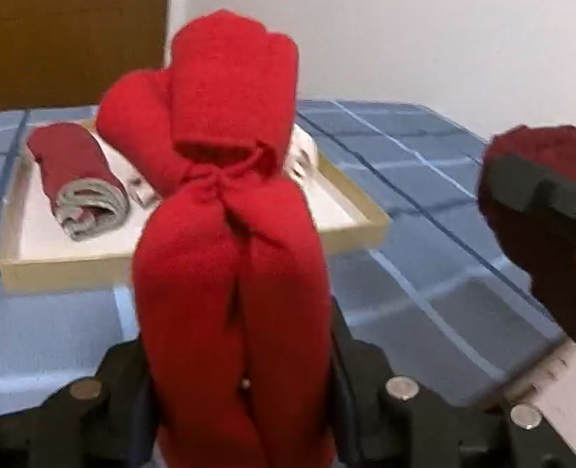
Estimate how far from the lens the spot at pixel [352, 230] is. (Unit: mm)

Estimated at 334 mm.

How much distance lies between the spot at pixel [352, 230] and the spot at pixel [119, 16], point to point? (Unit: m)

The distance is about 1.249 m.

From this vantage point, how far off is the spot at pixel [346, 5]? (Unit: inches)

Around 36.2 in.

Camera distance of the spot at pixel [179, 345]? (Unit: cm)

Roughly 7.9 cm from the viewpoint.

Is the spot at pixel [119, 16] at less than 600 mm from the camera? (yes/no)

no

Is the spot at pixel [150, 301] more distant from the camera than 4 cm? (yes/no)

yes

